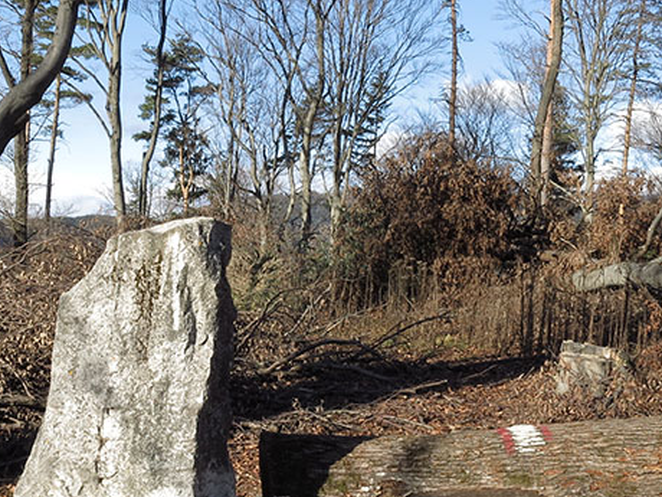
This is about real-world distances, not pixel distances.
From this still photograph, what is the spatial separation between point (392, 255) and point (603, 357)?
6.64 meters

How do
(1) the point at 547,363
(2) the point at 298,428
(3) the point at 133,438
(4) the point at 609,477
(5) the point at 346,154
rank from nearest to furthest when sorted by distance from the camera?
(3) the point at 133,438, (4) the point at 609,477, (2) the point at 298,428, (1) the point at 547,363, (5) the point at 346,154

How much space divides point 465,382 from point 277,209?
46.7 ft

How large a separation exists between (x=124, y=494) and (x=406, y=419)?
3402 millimetres

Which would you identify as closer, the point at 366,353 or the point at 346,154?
the point at 366,353

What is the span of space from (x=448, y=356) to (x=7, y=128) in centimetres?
582

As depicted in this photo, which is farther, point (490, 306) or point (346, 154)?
point (346, 154)

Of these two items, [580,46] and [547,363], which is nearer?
[547,363]

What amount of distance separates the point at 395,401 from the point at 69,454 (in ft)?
14.0

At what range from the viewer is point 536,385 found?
833 cm

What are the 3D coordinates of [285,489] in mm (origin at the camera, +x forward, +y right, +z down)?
(4371, -227, 1193)

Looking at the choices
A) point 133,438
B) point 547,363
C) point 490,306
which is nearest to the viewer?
point 133,438

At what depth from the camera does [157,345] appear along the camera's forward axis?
3.93 m

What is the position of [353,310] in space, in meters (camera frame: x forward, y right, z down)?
(13.40, 0.32, 0.93)

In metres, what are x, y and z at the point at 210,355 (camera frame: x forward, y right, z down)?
(3.92, -0.54, 0.48)

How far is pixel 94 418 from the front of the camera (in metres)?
3.96

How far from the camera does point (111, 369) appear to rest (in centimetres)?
396

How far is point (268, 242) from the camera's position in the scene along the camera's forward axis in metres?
16.0

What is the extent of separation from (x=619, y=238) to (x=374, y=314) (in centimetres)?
455

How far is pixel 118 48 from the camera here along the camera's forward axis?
2242cm

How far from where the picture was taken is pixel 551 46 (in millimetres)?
19746

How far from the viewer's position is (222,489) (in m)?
4.00

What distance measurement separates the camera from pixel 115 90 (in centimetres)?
2225
